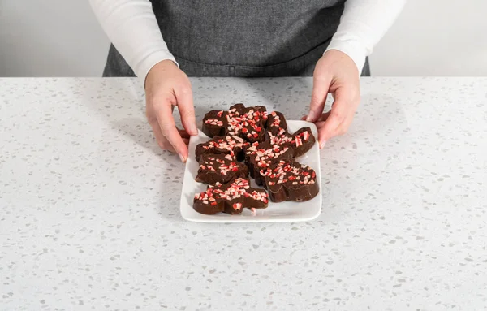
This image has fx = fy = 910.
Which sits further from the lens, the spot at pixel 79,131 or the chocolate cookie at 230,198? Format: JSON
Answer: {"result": "spot at pixel 79,131"}
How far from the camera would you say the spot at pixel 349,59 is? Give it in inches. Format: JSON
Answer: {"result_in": 58.7}
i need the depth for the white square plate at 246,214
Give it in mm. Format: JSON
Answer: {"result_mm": 1296}
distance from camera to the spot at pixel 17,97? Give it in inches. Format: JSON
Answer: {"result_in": 61.7}
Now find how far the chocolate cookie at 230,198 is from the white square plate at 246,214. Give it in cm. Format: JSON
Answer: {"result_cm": 3.4}
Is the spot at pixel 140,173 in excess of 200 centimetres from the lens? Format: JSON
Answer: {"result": false}
